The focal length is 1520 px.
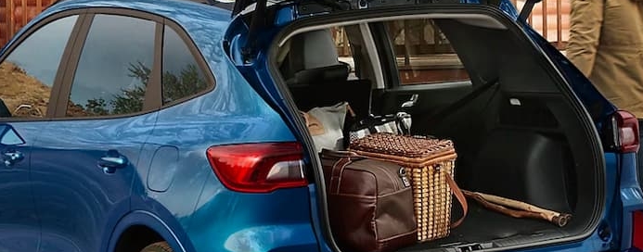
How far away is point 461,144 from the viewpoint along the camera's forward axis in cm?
577

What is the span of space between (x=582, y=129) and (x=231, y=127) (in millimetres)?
1303

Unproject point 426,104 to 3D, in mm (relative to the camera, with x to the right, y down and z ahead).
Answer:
(403, -84, 5913)

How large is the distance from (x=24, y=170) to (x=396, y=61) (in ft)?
5.03

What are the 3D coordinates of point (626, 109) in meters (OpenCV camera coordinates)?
(1.27, -0.07, 6.45)

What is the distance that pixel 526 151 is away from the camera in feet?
18.0

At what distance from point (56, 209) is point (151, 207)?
864mm

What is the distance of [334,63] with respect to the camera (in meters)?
5.61

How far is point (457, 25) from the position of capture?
18.5 feet

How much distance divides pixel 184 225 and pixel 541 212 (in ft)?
4.36

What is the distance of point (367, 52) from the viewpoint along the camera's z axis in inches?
238

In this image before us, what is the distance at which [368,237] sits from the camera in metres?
4.81

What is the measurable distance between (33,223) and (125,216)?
899mm

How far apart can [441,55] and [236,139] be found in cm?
151

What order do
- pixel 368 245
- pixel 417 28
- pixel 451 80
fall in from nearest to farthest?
pixel 368 245
pixel 451 80
pixel 417 28

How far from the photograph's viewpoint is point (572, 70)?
537 cm

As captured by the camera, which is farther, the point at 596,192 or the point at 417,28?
the point at 417,28

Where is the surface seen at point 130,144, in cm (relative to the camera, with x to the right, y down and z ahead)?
(-65, 6, 514)

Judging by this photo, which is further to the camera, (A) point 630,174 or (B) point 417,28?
(B) point 417,28

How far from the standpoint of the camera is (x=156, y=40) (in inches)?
211

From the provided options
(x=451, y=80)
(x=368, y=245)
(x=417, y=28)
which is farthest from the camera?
(x=417, y=28)

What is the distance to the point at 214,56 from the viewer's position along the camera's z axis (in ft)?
16.2
